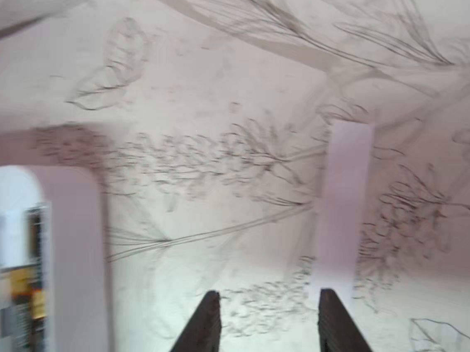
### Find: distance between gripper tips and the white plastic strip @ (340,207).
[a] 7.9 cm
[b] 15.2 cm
a

